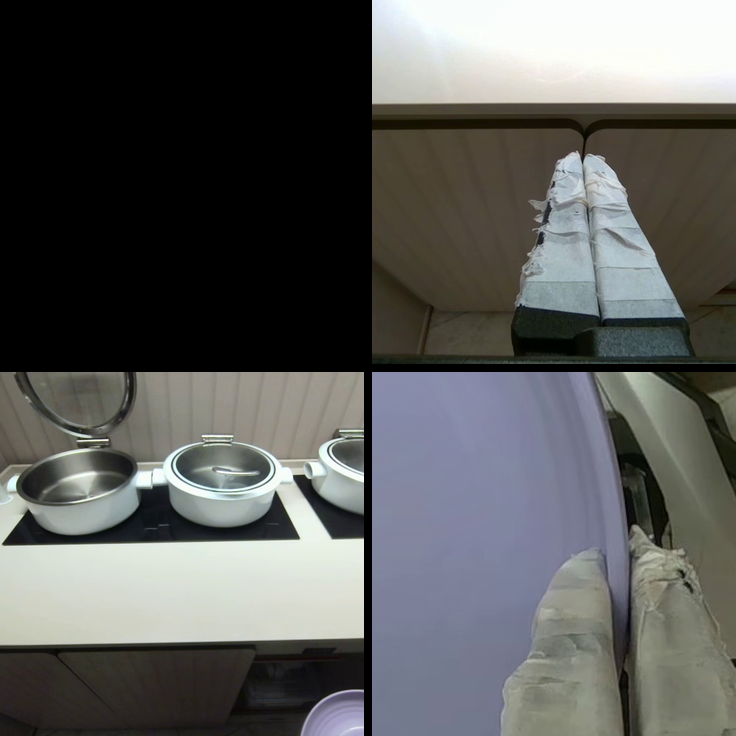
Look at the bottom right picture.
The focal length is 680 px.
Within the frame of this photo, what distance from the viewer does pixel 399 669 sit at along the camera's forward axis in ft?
0.60

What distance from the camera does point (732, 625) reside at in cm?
85.9

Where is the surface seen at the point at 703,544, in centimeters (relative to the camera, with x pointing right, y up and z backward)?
(19.2, 1.1, -87.9)

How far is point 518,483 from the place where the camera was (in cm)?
15.0

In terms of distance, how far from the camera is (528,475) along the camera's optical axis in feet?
0.49

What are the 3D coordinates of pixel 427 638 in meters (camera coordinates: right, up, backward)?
(-0.033, -0.022, -0.176)

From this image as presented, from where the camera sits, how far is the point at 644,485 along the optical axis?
34.37 inches

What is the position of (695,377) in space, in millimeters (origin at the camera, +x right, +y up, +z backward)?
(214, 265, -1052)

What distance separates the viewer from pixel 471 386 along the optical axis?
14.8 centimetres

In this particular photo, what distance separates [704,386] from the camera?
41.43 inches

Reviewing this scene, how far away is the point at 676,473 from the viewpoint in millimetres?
886

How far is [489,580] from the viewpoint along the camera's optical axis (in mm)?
162
